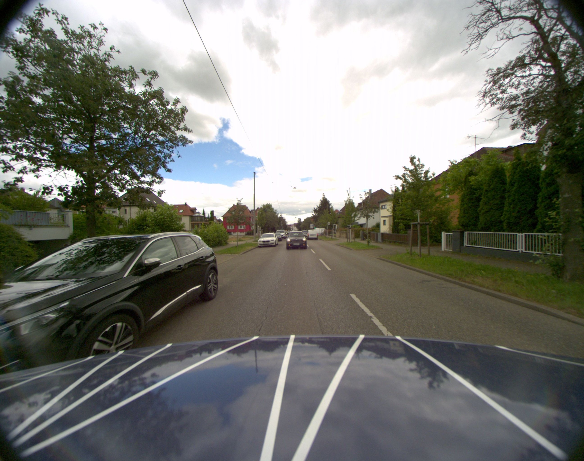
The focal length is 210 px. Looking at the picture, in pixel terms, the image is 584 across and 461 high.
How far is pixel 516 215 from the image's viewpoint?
8.30 metres

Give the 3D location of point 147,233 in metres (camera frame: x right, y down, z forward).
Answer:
(-11.08, 0.06, 15.55)

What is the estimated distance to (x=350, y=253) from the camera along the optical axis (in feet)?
48.9

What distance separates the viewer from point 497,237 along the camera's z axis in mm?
9358

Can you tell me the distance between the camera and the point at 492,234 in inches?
378

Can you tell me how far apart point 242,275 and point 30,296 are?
603 cm

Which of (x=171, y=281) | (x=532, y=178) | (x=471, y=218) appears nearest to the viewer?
(x=171, y=281)

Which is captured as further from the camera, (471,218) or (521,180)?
(471,218)

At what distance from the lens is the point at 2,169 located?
4.44 m

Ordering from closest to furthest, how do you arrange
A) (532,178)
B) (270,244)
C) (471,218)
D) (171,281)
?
1. (171,281)
2. (532,178)
3. (471,218)
4. (270,244)

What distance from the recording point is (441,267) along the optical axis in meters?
8.06

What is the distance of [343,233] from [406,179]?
28648 mm

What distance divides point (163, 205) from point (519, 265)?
22.0 m

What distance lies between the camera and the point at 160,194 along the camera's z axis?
597cm

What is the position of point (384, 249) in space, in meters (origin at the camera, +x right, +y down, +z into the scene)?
(7.00, 1.32, 15.80)

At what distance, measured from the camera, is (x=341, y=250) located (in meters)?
17.2

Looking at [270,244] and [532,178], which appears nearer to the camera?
[532,178]

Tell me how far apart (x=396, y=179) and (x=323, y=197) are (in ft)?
228

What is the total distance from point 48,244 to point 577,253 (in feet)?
81.8

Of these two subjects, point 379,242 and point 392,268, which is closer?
point 392,268

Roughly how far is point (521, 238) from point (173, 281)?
1224 centimetres

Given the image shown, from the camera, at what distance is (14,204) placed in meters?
13.0

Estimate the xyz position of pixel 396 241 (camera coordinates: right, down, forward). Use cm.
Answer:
(923, 81, 1826)
